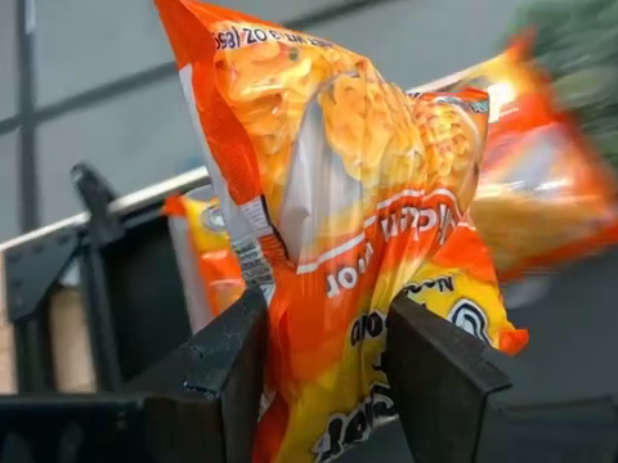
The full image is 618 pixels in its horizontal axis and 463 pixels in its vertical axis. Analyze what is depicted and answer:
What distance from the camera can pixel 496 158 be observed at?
0.218 m

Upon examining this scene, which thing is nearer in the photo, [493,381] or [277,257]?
[493,381]

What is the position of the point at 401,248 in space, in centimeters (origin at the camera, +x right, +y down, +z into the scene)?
(2.2, 0.4, 10.2)

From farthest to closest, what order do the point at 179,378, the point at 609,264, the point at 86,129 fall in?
1. the point at 86,129
2. the point at 609,264
3. the point at 179,378

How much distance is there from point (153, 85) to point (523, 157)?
1.539m

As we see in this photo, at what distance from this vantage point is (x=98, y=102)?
4.905ft

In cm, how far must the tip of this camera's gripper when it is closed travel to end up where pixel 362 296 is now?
1.9

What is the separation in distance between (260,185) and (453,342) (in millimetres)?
49

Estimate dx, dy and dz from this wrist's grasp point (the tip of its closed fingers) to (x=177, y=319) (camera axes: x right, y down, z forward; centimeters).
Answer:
(-10.1, 4.5, 19.2)

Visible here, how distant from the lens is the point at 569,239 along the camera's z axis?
21.0cm

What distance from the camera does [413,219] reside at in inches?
4.16

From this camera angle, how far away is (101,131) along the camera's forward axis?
4.710 ft

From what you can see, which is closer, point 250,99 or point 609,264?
point 250,99

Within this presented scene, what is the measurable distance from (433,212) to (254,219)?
4.7cm

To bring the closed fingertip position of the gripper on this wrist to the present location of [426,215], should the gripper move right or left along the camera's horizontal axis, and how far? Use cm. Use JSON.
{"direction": "right", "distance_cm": 2.6}

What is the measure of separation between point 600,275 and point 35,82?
1.903 metres

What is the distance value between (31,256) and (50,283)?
0.122 feet

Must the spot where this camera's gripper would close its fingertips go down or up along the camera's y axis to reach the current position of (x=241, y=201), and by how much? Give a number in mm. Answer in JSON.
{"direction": "up", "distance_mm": 27}

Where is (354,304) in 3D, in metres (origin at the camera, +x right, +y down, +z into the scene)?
(0.010, 0.016, 0.092)

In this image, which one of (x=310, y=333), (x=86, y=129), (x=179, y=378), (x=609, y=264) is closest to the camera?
(x=179, y=378)

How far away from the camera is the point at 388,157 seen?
0.328ft

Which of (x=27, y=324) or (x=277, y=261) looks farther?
(x=27, y=324)

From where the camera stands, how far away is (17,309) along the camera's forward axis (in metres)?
0.312

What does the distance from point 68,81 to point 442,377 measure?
186.2 cm

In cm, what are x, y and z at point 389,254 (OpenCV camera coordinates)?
(1.9, 0.5, 10.1)

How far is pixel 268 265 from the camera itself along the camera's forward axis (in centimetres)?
9.5

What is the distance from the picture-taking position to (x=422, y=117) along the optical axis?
0.117 meters
